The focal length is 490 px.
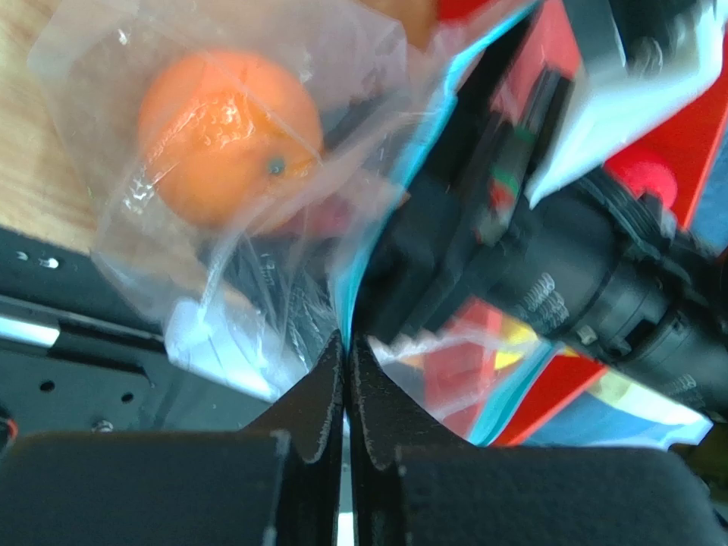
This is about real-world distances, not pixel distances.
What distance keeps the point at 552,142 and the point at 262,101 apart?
0.109 metres

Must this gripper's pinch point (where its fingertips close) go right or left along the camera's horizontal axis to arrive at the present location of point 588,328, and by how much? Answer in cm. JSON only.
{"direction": "right", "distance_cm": 8.1}

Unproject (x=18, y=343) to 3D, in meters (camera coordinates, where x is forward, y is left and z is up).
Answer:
(0.216, 0.156, -0.032)

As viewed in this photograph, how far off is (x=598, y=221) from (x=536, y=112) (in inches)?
1.69

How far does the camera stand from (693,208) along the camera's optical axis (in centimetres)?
46.8

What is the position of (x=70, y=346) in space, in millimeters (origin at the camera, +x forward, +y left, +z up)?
(234, 143, -36)

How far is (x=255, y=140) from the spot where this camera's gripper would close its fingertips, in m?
0.092

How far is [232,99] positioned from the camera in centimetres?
18.8

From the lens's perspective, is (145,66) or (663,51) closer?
(663,51)

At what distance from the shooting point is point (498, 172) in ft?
0.469

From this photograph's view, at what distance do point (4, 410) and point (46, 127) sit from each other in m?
0.132

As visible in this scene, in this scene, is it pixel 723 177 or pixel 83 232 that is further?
pixel 723 177

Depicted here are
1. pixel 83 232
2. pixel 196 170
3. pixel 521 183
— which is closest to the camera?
pixel 521 183

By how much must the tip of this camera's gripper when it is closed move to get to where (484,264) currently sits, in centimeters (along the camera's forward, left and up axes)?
(0.4, -4.2, 2.3)

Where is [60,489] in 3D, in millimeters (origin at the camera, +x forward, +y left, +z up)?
(30, 19, -14)

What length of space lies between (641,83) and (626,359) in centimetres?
9.4

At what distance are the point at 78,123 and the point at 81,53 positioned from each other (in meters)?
0.027

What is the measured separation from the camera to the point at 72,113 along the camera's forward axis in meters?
0.199

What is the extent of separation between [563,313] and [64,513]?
6.41 inches

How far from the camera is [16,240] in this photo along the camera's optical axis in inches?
8.35

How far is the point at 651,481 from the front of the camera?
0.032m

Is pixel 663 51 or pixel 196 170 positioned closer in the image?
pixel 663 51

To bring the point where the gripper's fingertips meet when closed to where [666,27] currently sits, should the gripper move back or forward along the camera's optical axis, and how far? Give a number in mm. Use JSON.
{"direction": "back", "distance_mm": 40}

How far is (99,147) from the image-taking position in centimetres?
21.0

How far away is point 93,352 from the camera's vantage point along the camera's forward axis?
0.799 ft

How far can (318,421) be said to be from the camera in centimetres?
8.2

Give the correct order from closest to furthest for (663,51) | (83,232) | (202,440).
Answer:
(202,440) < (663,51) < (83,232)
